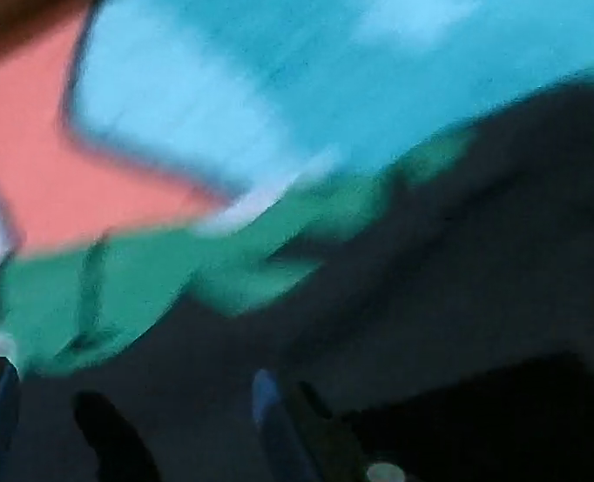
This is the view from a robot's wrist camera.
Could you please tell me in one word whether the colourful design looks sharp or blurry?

Blurry

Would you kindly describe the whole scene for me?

This is a blurry close-up of a dark surface with a colourful design in light blue, salmon pink and green. The colours fill the upper part of the view, while the lower part is mostly black or very dark grey. Dark shapes that look like parts of the gripper show along the bottom edge.

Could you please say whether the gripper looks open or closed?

It appears to be open.

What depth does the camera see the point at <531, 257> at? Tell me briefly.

Around 149 mm.

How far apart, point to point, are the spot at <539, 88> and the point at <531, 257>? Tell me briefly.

~80 mm

